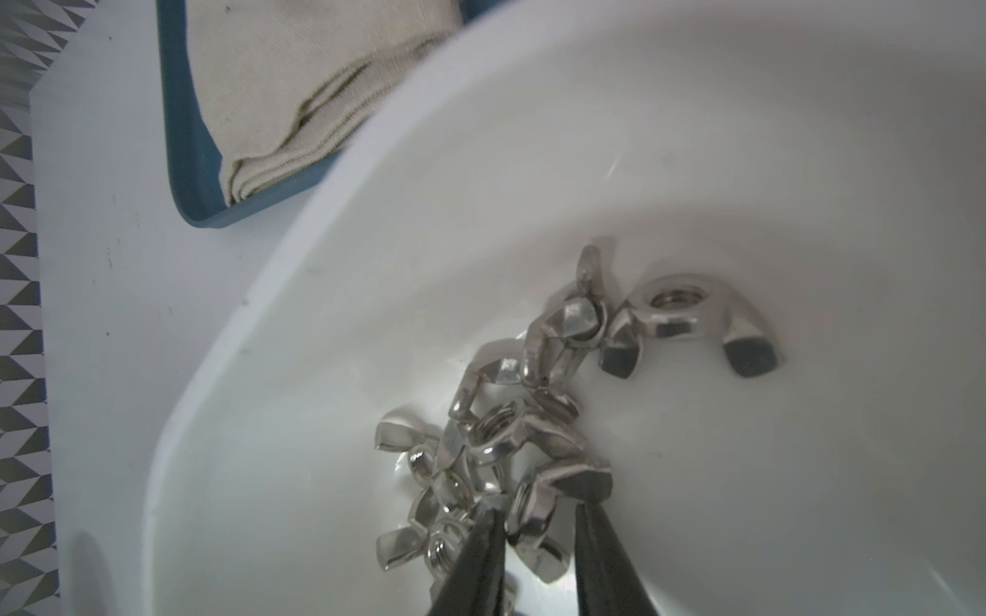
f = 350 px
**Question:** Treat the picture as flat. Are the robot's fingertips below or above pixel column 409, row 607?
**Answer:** above

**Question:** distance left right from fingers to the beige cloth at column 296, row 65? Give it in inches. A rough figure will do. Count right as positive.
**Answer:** -3

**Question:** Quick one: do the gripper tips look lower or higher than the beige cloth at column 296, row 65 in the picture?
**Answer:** lower

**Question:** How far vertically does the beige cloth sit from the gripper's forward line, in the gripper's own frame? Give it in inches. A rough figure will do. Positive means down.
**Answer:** -4

